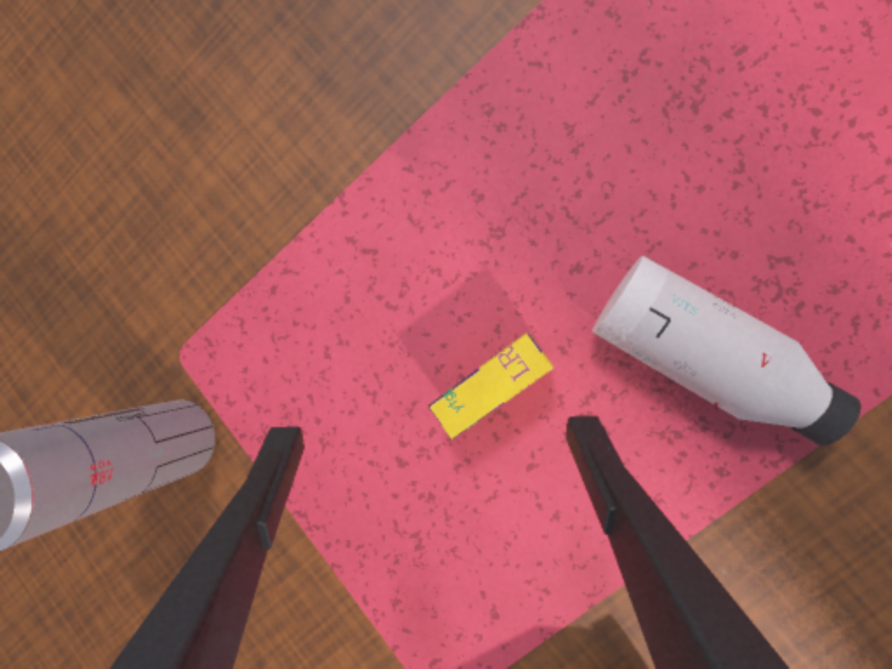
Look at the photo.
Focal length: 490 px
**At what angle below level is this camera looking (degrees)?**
79

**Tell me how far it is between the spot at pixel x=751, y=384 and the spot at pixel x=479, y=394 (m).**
0.133

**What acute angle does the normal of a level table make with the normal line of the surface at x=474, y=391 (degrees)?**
0

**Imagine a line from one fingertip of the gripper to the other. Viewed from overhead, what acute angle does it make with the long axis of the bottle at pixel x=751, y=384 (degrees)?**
34

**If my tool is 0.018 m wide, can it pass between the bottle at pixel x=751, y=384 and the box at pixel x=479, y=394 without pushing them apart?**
Yes

